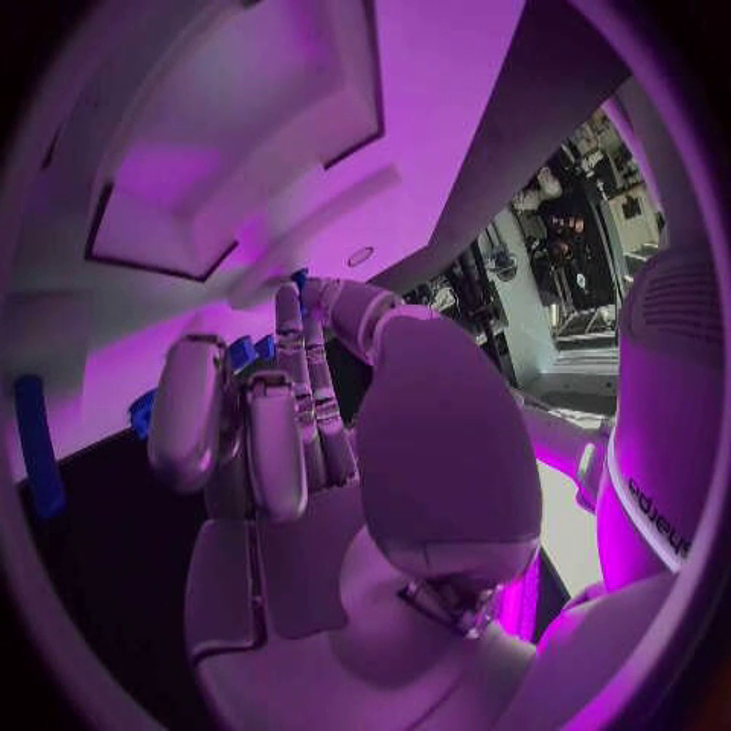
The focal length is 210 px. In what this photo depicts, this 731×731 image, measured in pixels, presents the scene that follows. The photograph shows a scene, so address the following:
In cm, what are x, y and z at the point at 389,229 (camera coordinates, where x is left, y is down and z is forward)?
(-2.2, -8.4, 14.4)

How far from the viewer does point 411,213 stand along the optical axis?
5.53 inches

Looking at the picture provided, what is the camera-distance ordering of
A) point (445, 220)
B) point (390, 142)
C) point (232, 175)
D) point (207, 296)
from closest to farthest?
point (232, 175), point (390, 142), point (207, 296), point (445, 220)

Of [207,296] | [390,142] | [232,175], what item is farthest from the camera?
[207,296]

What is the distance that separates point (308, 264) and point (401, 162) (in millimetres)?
72

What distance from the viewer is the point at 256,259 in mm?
92

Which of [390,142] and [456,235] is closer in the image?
[390,142]

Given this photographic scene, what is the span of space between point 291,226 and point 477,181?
161 mm

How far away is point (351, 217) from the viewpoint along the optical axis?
0.324 feet

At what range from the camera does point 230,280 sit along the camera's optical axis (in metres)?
0.09

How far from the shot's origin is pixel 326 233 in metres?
0.10

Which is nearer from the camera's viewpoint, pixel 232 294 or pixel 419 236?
pixel 232 294

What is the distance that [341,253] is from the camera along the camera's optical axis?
0.438 feet

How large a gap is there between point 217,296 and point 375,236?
0.373 ft

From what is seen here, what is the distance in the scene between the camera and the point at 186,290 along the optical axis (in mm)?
74

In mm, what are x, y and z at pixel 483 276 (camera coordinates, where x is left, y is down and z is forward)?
(-379, -220, 543)

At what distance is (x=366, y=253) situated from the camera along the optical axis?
15.9 cm

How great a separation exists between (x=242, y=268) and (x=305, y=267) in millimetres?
41

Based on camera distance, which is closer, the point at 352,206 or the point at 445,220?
the point at 352,206

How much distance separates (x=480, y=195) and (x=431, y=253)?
0.14 meters

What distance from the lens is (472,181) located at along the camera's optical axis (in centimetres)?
13.1

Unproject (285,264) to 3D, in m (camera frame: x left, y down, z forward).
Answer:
(0.042, -0.045, 0.105)
